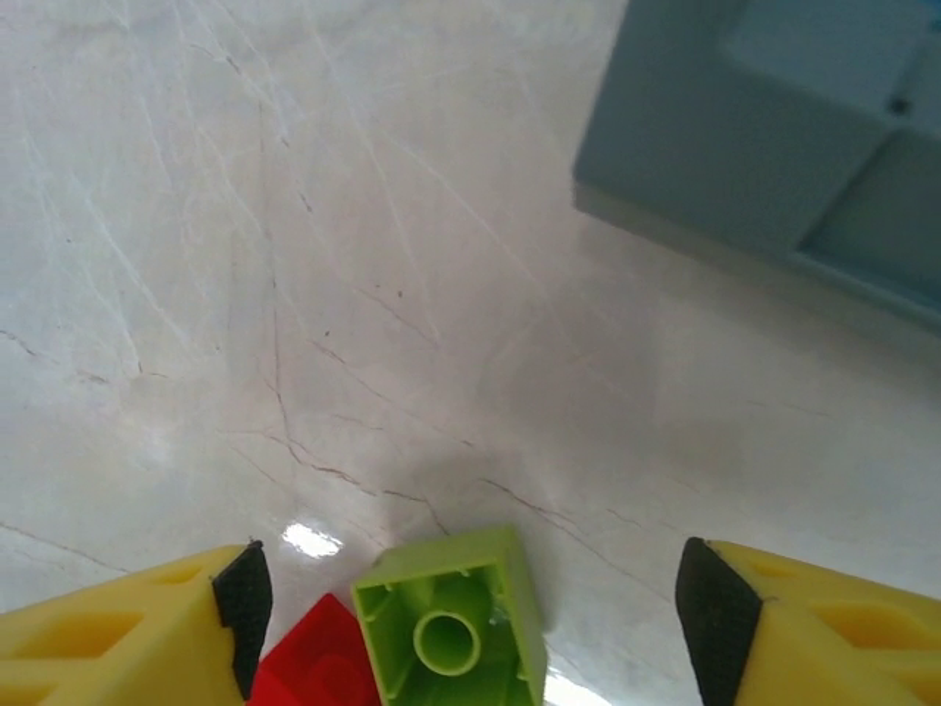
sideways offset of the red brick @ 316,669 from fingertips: 1.3 inches left
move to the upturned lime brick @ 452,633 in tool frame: 0.2 inches left, 1.3 inches down, 0.6 inches forward
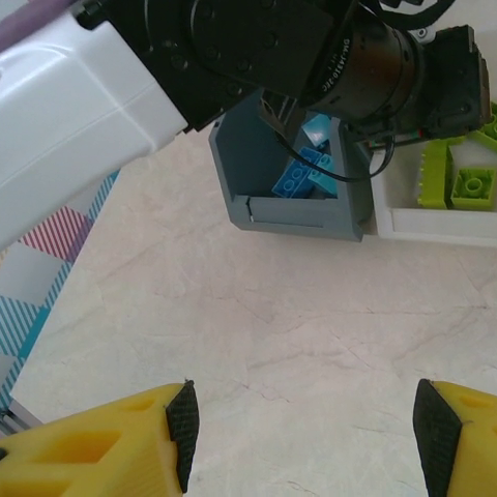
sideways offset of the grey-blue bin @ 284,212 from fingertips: 0.7 inches left
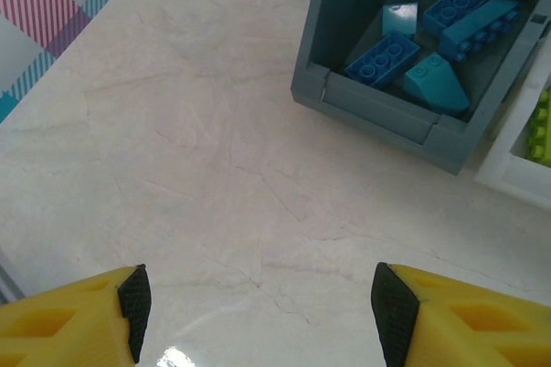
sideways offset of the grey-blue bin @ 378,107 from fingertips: 3.8 inches right
